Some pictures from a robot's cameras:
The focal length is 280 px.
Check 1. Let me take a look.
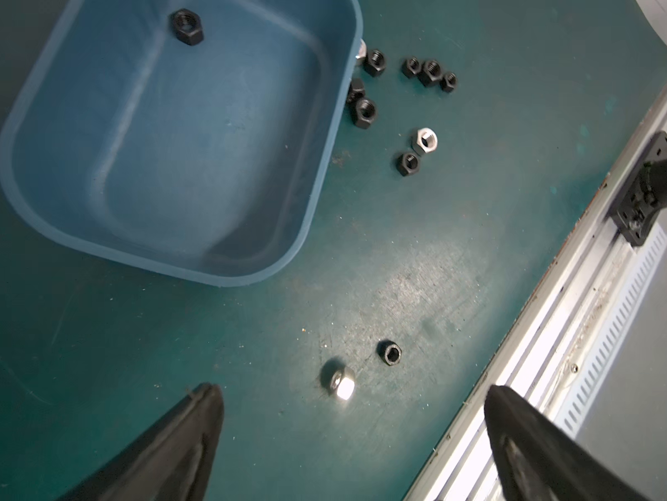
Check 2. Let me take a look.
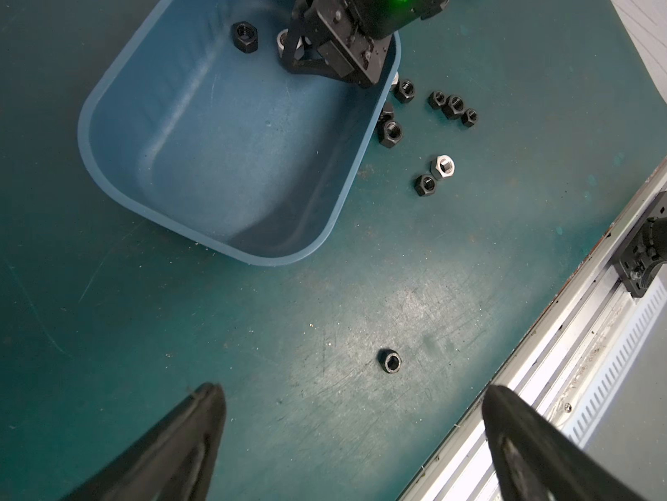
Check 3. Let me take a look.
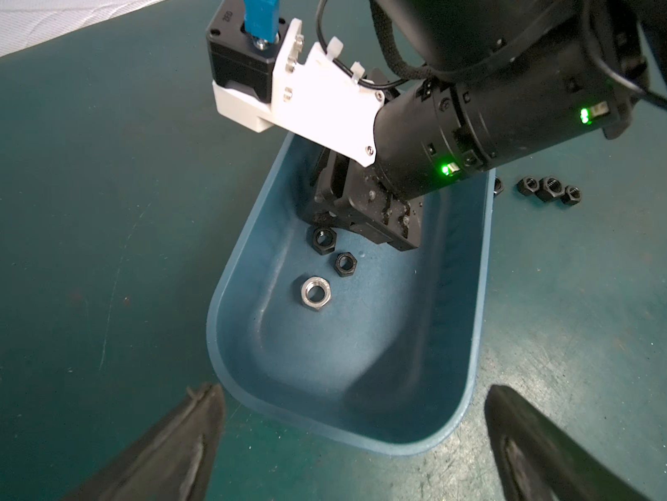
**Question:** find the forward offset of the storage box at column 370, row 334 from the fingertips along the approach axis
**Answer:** 109 millimetres

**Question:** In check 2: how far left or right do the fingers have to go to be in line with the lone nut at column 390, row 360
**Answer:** Right by 36 millimetres

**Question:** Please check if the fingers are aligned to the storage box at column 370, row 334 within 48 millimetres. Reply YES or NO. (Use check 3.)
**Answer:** NO

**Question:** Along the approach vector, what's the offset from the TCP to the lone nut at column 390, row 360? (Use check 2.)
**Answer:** 133 millimetres

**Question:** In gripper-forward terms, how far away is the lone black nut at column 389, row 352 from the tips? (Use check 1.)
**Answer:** 130 millimetres

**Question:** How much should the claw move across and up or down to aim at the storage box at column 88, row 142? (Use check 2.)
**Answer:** Left by 153 millimetres / up by 63 millimetres

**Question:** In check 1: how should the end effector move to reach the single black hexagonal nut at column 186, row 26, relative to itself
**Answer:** Left by 138 millimetres / up by 133 millimetres / forward by 219 millimetres

